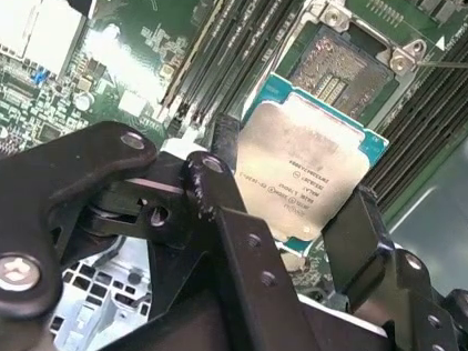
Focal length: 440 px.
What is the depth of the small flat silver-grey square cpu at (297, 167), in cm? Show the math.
Real size ≈ 4.3 cm
Opposite edges: (239, 131), (347, 199)
Size in the image = √((347 − 239)² + (199 − 131)²) = 128 px
Depth = focal length × real size / size in the image = 440 × 4.3 / 128 = 14.8 cm
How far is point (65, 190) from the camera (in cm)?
7.9
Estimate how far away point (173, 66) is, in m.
0.253
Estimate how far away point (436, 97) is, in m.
0.258
